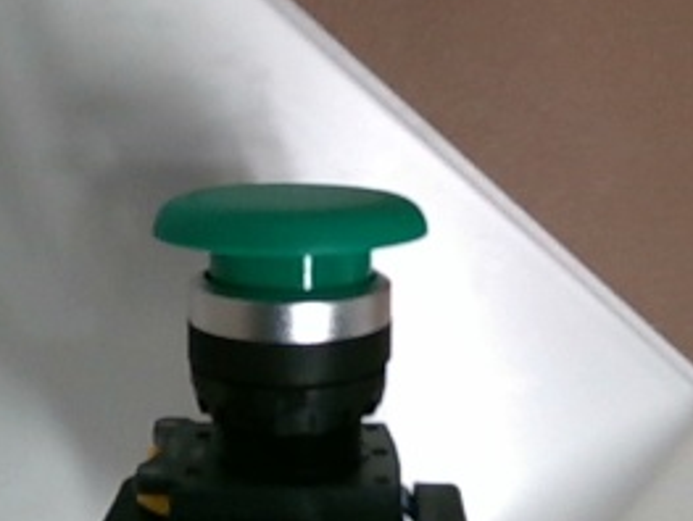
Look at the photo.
1. So how far away from us is the point at (259, 117) in this picture? In m, please. Digits only.
0.209
2. Does the green button at (288, 324) sit beyond the 0.06 m mark from the camera?
yes
3. Is the point at (573, 503) less than 0.1 m away from where the picture was taken?
no
4. Who's farther from the camera here, the point at (25, 422) or the point at (567, 30)?
point at (567, 30)
